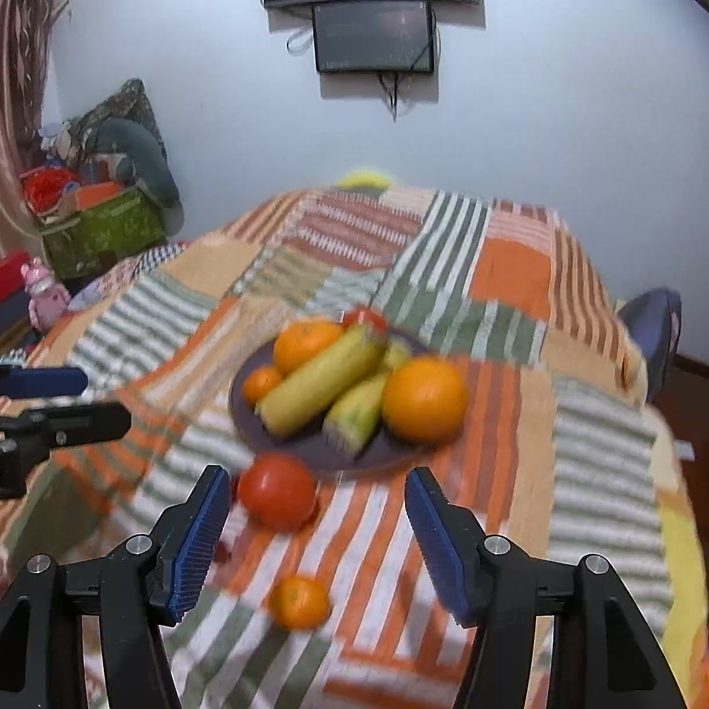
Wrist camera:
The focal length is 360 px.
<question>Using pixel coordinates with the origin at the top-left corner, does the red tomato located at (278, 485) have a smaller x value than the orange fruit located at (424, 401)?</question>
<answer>yes</answer>
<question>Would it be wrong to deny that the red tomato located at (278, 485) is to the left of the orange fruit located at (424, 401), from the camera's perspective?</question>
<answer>yes</answer>
